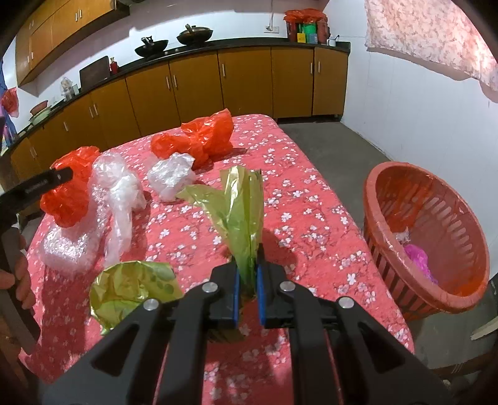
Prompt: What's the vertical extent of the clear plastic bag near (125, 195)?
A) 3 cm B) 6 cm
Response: B

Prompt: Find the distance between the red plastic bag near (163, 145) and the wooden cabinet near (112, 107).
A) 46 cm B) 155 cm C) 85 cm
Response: B

